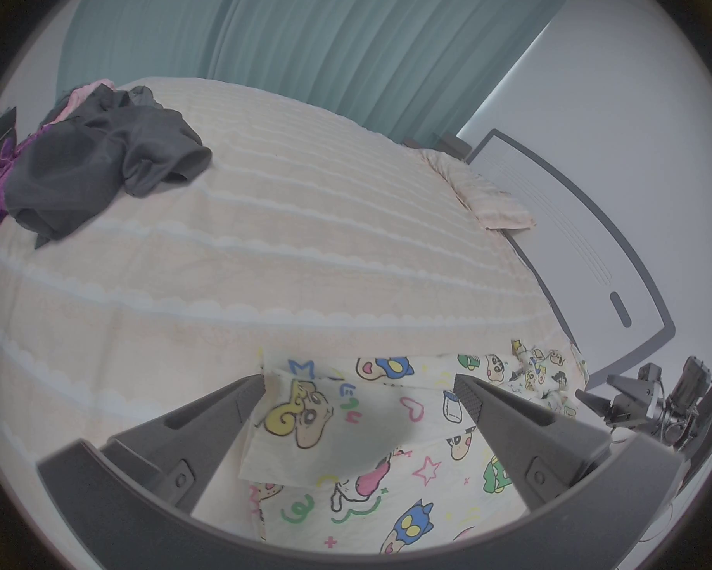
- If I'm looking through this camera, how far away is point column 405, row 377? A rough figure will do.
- Approx. 17 cm.
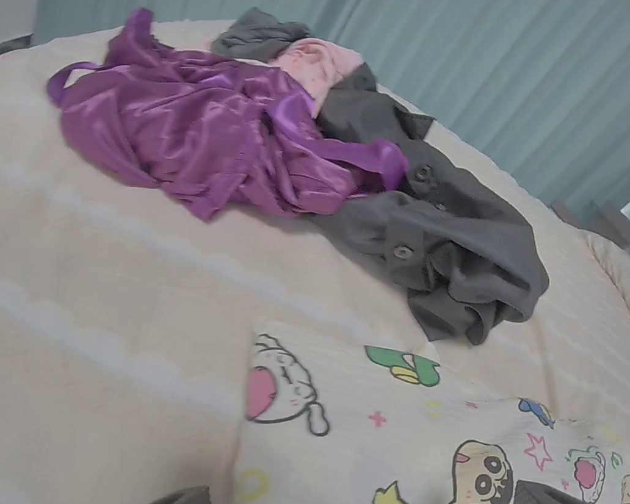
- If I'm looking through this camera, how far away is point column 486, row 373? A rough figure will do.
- Approx. 22 cm.
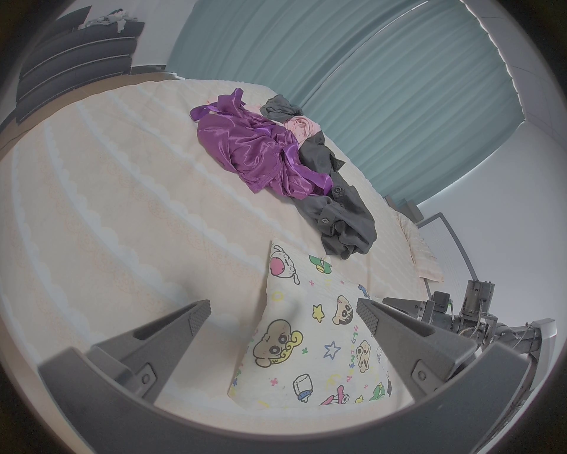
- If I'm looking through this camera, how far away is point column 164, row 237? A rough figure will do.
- Approx. 13 cm.
